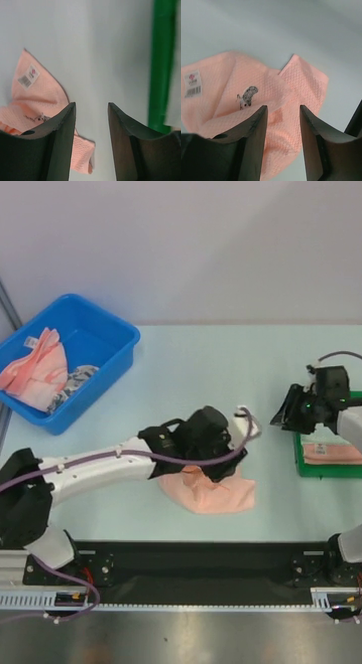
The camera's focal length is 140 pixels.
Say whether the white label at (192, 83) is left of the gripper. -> Yes
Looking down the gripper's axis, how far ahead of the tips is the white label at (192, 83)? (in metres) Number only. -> 0.086
